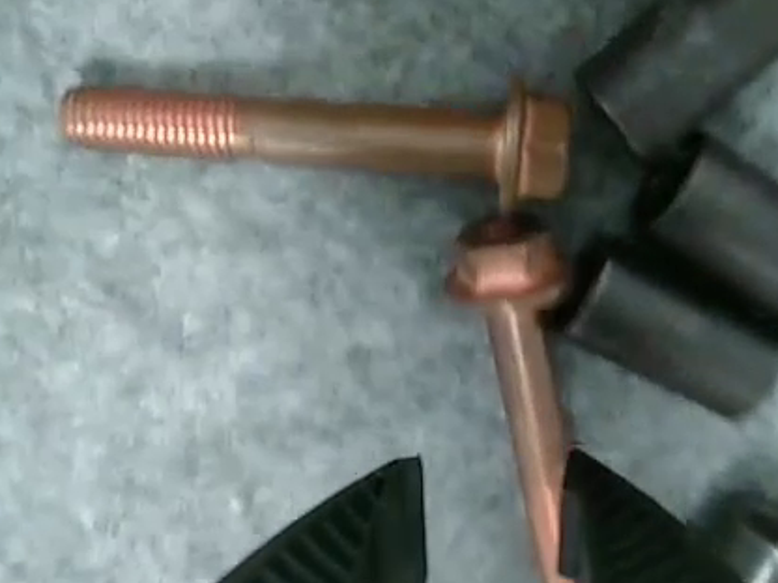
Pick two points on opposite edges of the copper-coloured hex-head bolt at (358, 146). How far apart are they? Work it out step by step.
Real size ≈ 6.7 cm
Edges: (120, 149), (567, 144)
Apparent size = √((567 - 120)² + (149 - 144)²) = 447 px
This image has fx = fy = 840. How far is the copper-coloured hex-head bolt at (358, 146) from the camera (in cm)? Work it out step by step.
Distance from the camera = focal length × real size / apparent size = 840 × 6.7 / 447 = 12.6 cm
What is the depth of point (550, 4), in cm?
12.6
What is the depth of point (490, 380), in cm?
15.0
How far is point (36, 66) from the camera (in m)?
0.128
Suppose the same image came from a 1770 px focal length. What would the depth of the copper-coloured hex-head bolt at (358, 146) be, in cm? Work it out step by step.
Distance from the camera = focal length × real size / apparent size = 1770 × 6.7 / 447 = 26.5 cm
